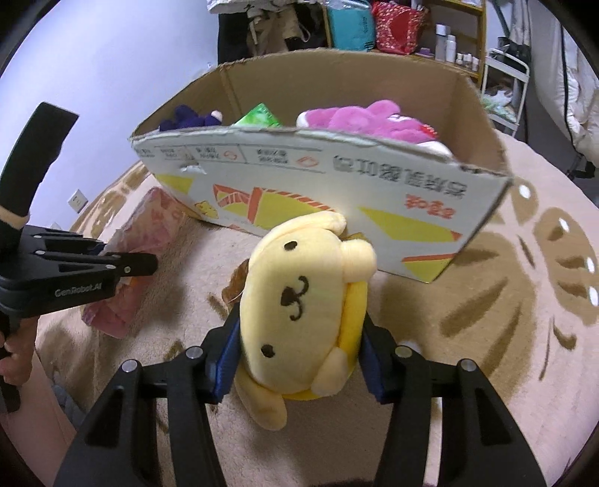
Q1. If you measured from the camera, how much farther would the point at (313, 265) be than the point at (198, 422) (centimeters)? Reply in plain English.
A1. Around 4.4 centimetres deeper.

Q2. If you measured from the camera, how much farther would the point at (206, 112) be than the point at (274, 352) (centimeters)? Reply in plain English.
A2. Around 11.3 centimetres deeper.

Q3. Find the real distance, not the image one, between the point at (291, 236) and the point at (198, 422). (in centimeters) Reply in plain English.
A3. My estimate is 7.8 centimetres.

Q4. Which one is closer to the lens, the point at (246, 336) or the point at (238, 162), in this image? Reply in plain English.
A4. The nearer one is the point at (246, 336).

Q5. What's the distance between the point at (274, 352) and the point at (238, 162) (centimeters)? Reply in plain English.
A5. Estimated: 9.3 centimetres.

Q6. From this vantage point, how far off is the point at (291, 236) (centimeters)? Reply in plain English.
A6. Around 9.7 centimetres.

